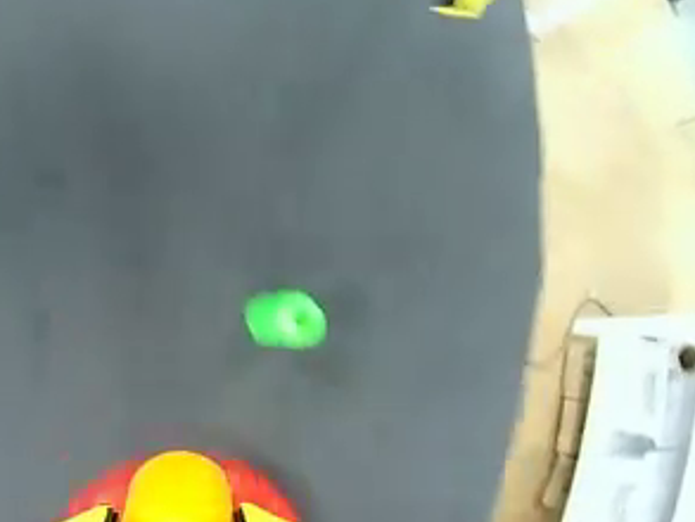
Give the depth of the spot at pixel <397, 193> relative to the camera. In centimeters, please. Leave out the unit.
36.4
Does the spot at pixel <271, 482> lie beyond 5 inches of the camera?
Yes.
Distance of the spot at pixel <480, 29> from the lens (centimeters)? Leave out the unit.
43.6
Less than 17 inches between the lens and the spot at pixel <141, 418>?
Yes.
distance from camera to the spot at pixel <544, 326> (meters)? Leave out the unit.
1.535
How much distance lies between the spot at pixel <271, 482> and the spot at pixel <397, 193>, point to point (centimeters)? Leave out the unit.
21.7
